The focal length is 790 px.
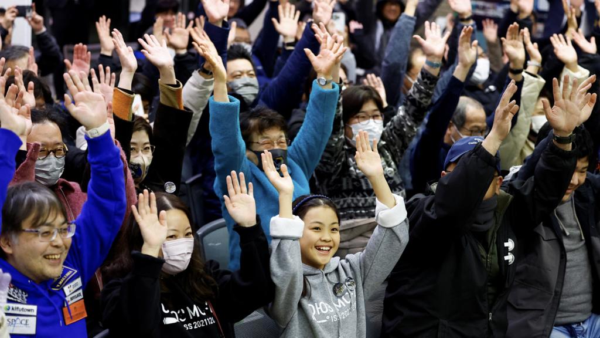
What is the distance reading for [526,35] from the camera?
562 cm

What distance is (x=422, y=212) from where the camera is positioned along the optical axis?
3707mm

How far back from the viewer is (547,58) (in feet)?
21.9

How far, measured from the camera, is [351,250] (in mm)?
4371

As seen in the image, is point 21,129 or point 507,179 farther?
point 507,179

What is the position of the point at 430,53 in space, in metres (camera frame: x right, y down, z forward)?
(0.86, -0.76, 5.21)

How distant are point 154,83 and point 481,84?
10.1 ft

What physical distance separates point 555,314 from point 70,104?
2.72m

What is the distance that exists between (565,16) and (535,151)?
5608mm

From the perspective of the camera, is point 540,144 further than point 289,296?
Yes

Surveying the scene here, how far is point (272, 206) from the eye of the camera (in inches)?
161

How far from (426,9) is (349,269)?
5181 mm

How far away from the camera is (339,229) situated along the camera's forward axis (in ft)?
14.1

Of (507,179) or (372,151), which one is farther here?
(507,179)

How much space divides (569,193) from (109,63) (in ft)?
10.5

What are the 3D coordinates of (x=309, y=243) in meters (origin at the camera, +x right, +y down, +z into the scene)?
(0.04, 0.33, 3.49)

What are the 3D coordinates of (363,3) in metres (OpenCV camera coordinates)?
(0.74, -1.92, 9.20)

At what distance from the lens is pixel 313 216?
3539mm

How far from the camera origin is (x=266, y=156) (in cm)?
354

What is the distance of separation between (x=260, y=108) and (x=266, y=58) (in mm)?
2923

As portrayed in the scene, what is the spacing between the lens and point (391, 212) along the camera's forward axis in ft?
11.6

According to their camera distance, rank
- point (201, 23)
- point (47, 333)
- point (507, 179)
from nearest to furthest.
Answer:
1. point (47, 333)
2. point (507, 179)
3. point (201, 23)

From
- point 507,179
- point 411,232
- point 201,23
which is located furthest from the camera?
point 201,23
